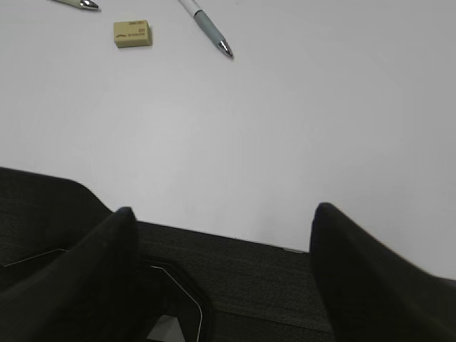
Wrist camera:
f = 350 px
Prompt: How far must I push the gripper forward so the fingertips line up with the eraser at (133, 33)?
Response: 24.9cm

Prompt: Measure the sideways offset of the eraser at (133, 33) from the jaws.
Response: 8.1cm left

